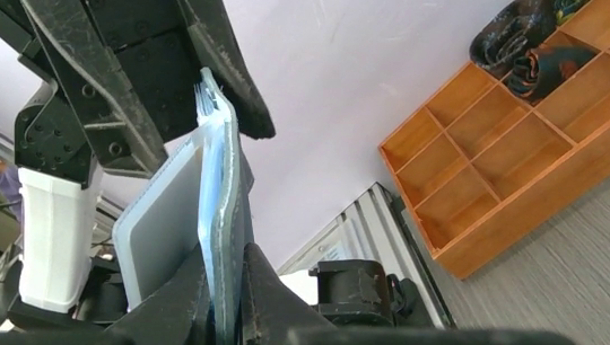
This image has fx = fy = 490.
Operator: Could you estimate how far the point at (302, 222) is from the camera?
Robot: I'd say 82.0 centimeters.
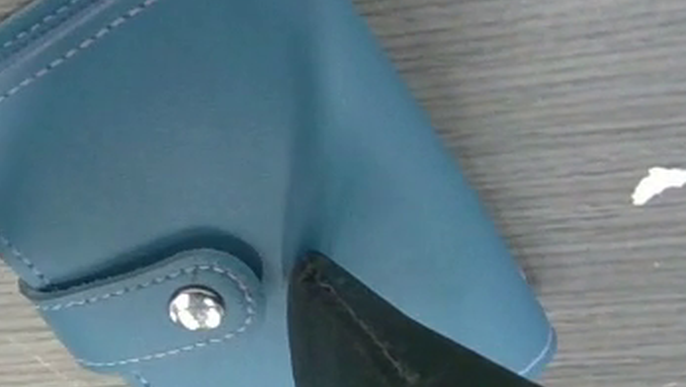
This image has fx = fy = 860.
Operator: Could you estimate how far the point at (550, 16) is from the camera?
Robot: I'd say 15.1 centimeters.
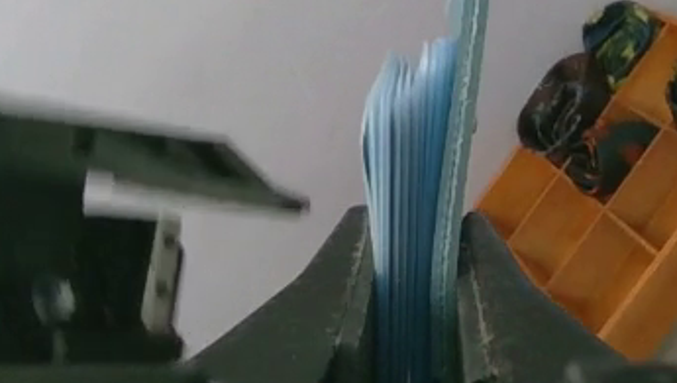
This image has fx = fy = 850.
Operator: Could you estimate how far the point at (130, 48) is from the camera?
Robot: I'd say 72.3 centimeters.
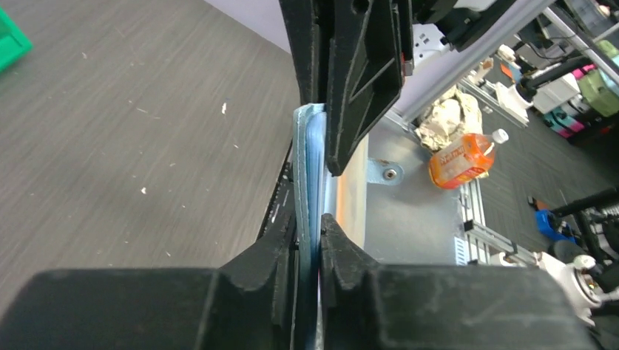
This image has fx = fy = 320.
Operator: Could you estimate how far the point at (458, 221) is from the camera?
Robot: I'd say 83.1 centimeters.
